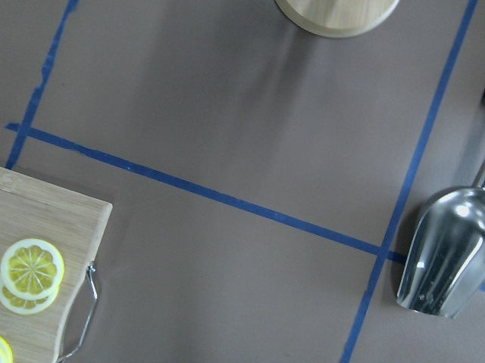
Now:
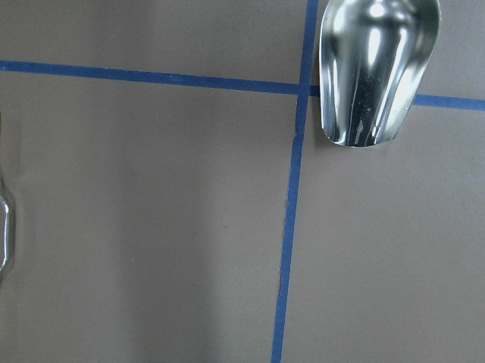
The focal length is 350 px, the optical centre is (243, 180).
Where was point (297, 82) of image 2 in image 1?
[379, 245]
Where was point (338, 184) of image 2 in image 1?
[392, 339]
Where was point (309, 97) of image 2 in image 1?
[386, 260]
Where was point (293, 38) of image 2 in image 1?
[384, 208]
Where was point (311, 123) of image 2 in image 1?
[382, 282]
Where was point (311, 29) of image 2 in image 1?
[400, 205]
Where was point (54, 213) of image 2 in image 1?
[135, 309]
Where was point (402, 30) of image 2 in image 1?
[480, 237]
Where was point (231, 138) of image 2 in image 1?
[313, 278]
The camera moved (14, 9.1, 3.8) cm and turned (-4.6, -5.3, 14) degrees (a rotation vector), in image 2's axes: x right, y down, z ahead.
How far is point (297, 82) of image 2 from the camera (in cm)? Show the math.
Same point in image 1: (379, 245)
Lens distortion: small
With the camera's turn undone = (379, 245) rotated by (4.6, 5.3, -14) degrees = (425, 179)
Parallax in x = 425 − 297 = 128 px
Pixels from centre = 425 − 243 = 182 px
Depth = (focal length × move right − pixels from centre × move ahead) ÷ parallax = (350 × 14 − 182 × 3.8) ÷ 128 = (4900 − 691.6) ÷ 128 = 4208.4 ÷ 128 = 32.9 cm
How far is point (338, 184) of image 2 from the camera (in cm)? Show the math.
Same point in image 1: (392, 339)
Lens distortion: small
With the camera's turn undone = (392, 339) rotated by (4.6, 5.3, -14) degrees = (459, 268)
Parallax in x = 459 − 338 = 121 px
Pixels from centre = 459 − 243 = 216 px
Depth = (focal length × move right − pixels from centre × move ahead) ÷ parallax = (350 × 14 − 216 × 3.8) ÷ 121 = (4900 − 820.8) ÷ 121 = 4079.2 ÷ 121 = 33.7 cm
